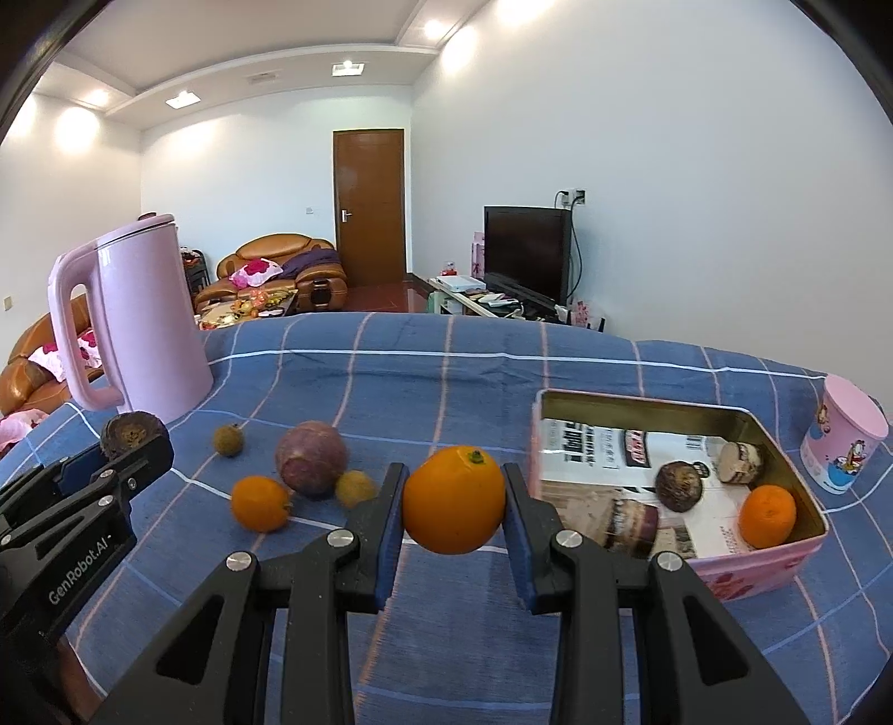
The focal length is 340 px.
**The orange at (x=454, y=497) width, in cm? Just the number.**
3.1

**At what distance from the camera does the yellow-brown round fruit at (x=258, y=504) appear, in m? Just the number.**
0.172

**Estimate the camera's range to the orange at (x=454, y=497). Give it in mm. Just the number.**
93

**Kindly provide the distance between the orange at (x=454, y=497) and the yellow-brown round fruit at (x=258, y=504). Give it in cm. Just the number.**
14.5

